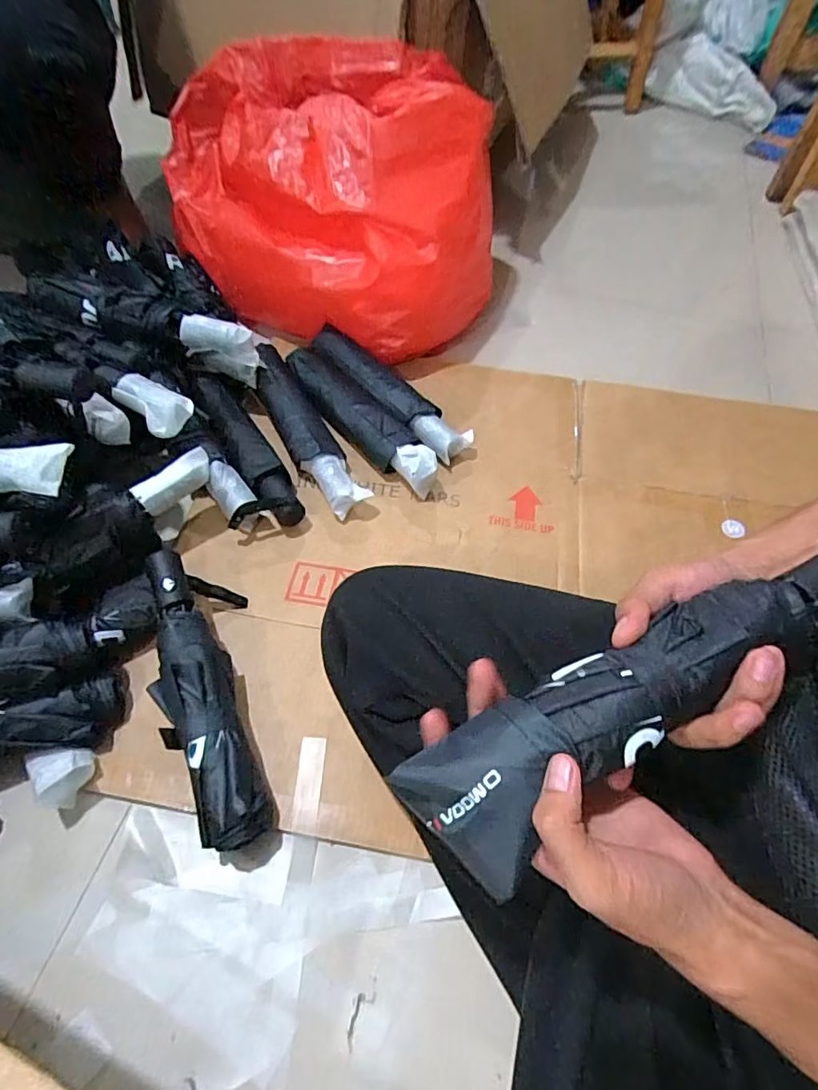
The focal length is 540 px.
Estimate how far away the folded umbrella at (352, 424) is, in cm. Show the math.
Endpoints: (289, 353), (434, 488)
True size ≈ 26.1 cm
Size in pixels = √((434 - 289)² + (488 - 353)²) = 198 px
Distance from the camera = focal length · true size / size in pixels = 540 · 26.1 / 198 = 71.2 cm
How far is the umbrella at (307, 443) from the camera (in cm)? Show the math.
Endpoints: (257, 346), (362, 502)
True size ≈ 24.6 cm
Size in pixels = √((362 - 257)² + (502 - 346)²) = 188 px
Distance from the camera = focal length · true size / size in pixels = 540 · 24.6 / 188 = 70.7 cm
